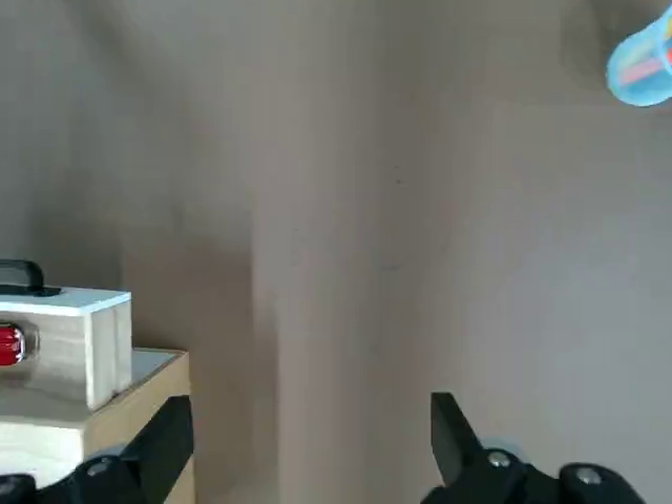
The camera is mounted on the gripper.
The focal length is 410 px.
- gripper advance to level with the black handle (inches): 11.1
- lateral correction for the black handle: left
